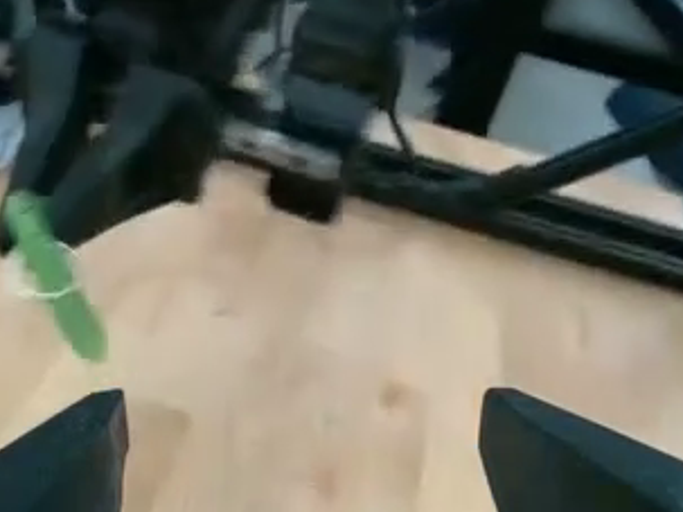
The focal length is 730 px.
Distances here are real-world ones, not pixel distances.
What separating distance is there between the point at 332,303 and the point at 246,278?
6.5cm

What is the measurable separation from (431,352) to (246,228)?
17.5 centimetres

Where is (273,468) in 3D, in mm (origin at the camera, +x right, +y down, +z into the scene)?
(-40, 122, 414)

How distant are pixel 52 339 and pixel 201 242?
14.8cm

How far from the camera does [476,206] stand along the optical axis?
25.42 inches

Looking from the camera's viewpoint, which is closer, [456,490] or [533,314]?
[456,490]

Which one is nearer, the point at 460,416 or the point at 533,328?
the point at 460,416

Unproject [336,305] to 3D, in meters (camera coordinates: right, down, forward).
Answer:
(-0.005, 0.036, 0.538)

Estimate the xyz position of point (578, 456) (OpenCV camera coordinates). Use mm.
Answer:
(26, 23, 86)

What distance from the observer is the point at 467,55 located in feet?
3.290

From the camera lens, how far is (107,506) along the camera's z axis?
91mm

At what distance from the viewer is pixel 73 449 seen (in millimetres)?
78

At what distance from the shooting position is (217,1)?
0.264m

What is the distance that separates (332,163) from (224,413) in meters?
0.217

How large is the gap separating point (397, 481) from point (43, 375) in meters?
0.220

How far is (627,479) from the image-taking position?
79 millimetres

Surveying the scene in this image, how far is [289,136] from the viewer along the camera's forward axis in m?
0.270

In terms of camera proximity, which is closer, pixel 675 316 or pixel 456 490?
pixel 456 490

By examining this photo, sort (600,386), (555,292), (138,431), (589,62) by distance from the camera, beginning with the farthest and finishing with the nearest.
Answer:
(589,62), (555,292), (600,386), (138,431)

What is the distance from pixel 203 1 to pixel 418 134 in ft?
1.687

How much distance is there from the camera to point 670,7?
968 mm

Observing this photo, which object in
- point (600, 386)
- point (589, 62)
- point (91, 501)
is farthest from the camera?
point (589, 62)

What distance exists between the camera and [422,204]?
64.6 cm
